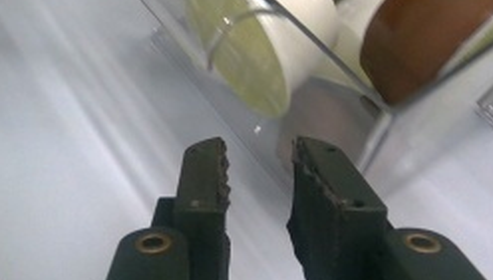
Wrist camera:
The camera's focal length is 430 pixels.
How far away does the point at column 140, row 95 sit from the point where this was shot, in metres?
0.209 metres.
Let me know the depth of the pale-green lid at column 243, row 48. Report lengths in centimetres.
12.9 centimetres.
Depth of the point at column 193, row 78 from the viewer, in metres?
0.215 metres.
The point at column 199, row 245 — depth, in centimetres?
6.5 centimetres.
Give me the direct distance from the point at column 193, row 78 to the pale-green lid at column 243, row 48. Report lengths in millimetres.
90 millimetres.
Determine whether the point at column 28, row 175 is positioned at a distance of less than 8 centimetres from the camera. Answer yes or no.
No.
